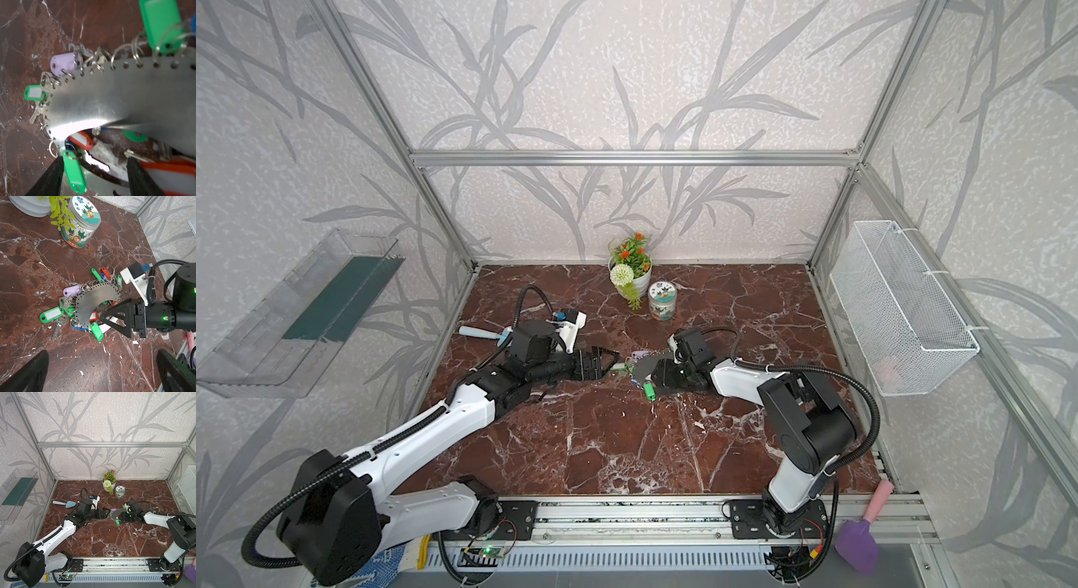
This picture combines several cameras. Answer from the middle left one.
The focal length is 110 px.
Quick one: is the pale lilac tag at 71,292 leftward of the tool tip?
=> yes
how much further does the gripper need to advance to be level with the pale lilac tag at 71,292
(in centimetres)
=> That'd be 18.3 centimetres.
